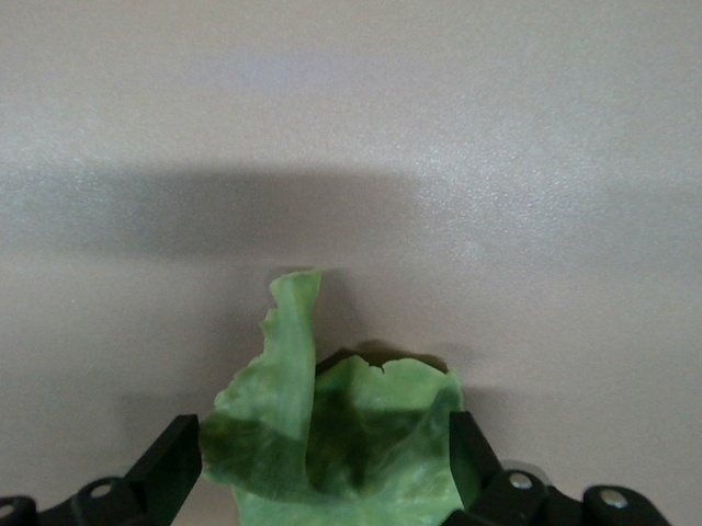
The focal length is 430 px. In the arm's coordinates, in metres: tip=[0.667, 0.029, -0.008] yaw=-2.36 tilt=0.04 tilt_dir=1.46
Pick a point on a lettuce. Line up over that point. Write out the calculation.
Lettuce: at (340, 438)
Spot straight below the gripper: (325, 419)
Error right in the picture: about 0.006 m
Error up in the picture: about 0.004 m
Picture right, in the arm's axes = (cos(yaw), sin(yaw)) = (cos(-2.36), sin(-2.36)) = (-0.710, -0.704)
Picture up, in the arm's axes = (-sin(yaw), cos(yaw)) = (0.704, -0.710)
Move = error right * picture right + error up * picture up = 0.006 * (-0.710, -0.704) + 0.004 * (0.704, -0.710) = (-0.001, -0.007) m
New position = tip + move = (0.667, 0.029) + (-0.001, -0.007) = (0.666, 0.022) m
Length of the move = sqrt((-0.001)^2 + (-0.007)^2) = 0.007 m
Lined up to begin with (within 0.02 m)? 0.007 < 0.02, so yes
